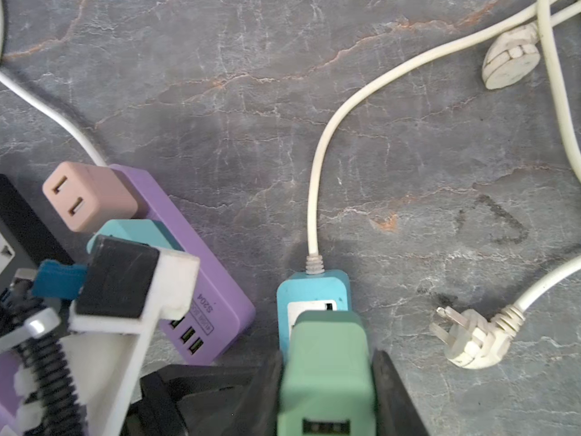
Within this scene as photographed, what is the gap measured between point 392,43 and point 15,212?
348mm

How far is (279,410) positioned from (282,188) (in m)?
0.179

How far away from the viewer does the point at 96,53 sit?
30.0 centimetres

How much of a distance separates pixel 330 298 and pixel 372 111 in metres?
0.137

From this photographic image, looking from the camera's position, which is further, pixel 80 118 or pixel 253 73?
pixel 80 118

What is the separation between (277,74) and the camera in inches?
9.97

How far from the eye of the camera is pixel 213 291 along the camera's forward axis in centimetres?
22.6

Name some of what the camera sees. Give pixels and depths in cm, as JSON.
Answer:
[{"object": "green plug", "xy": [326, 386], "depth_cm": 8.3}, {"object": "strip", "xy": [289, 297], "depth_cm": 21.3}, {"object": "loose white plug", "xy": [471, 340], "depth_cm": 18.1}]

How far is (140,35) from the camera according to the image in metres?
0.288

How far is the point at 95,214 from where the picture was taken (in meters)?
0.202

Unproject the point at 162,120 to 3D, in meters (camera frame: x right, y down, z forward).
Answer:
(-0.111, -0.082, 0.279)

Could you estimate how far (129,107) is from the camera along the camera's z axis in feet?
0.945

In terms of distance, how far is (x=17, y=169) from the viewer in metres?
0.316

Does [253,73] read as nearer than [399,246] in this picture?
No

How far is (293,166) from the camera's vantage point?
247 mm

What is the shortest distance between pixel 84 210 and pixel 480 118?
276 mm

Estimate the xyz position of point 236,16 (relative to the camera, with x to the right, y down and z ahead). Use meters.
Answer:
(-0.047, -0.167, 0.265)

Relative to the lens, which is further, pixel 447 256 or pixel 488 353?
pixel 447 256
